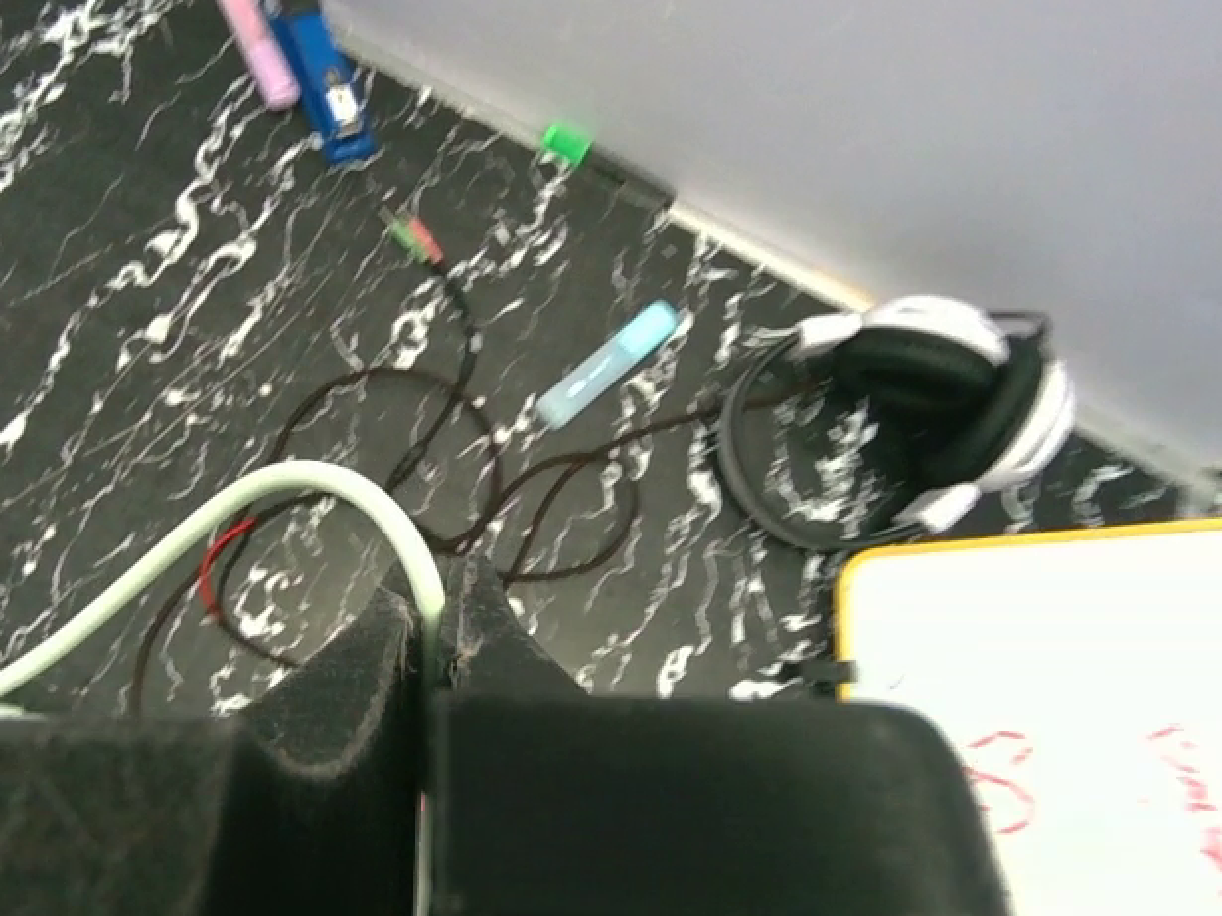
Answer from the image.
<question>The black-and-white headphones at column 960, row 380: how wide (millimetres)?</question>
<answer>My estimate is 142 mm.</answer>
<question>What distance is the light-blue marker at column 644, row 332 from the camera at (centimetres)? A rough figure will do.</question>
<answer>Estimated at 58 cm.</answer>
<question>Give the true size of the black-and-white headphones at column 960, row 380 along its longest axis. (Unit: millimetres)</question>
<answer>It comes to about 211 mm.</answer>
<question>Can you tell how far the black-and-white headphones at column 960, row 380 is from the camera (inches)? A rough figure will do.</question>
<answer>Somewhere near 20 in.</answer>
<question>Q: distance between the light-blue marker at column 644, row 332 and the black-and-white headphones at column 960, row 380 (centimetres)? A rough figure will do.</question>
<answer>That's roughly 20 cm.</answer>
